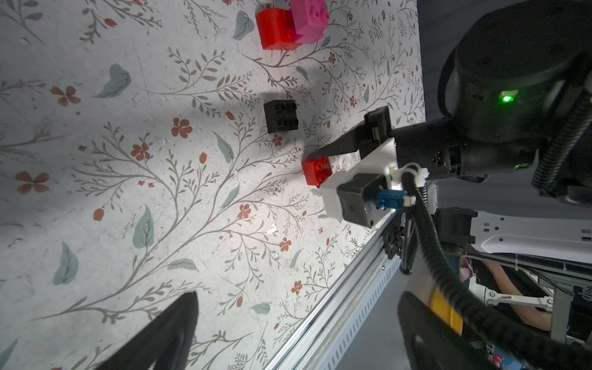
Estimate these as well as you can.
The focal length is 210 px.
What's the range from the camera to pixel (162,18)?
Options: 16.8 cm | 7.8 cm
=> 16.8 cm
please estimate depth for pixel (242,337)
Options: 61.6 cm | 22.9 cm | 37.5 cm
=> 22.9 cm
I want to know how far the pink brick at pixel (312,19) is from the camera.
Options: 11.2 cm | 37.7 cm | 20.6 cm | 69.0 cm
=> 20.6 cm
Estimate how far from the lens pixel (75,235) is.
Options: 27.4 cm | 13.9 cm | 53.9 cm
=> 13.9 cm
depth from camera for pixel (452,199)
Options: 71.1 cm | 125.4 cm | 40.4 cm | 22.9 cm
=> 71.1 cm
In the actual world, the pink brick at pixel (312,19) is how far from pixel (362,224)?
Options: 8.7 cm | 19.0 cm | 41.9 cm | 92.1 cm
=> 19.0 cm
If you stretched a string from pixel (245,27) straight to pixel (162,18), how long would it be?
Options: 7.9 cm | 4.7 cm
=> 7.9 cm
What is the Euclidean distance between pixel (75,235) and pixel (242,337)?
Options: 8.9 cm | 17.8 cm | 35.7 cm | 4.5 cm
=> 17.8 cm
